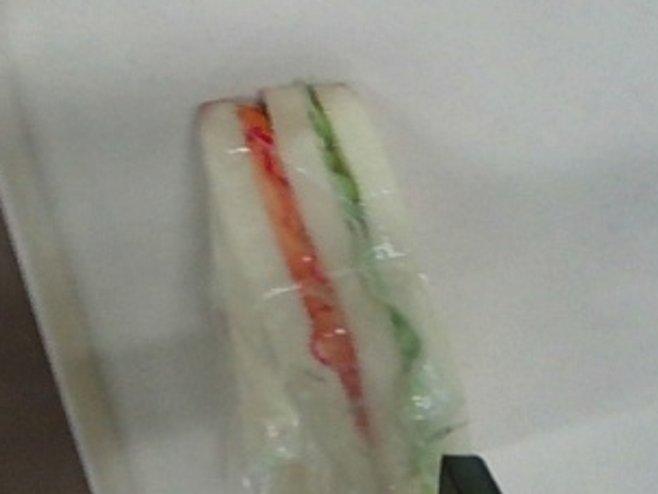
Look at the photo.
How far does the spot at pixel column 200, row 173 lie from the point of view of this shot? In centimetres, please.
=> Roughly 26.4 centimetres.
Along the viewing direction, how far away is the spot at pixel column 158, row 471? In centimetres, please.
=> Roughly 30.2 centimetres.
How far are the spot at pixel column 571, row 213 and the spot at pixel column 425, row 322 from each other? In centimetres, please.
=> Roughly 7.8 centimetres.
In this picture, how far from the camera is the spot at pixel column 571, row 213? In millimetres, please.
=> Roughly 280 millimetres.
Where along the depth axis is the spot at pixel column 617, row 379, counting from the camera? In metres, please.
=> Roughly 0.304 metres.
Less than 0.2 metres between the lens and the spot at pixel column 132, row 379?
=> No.
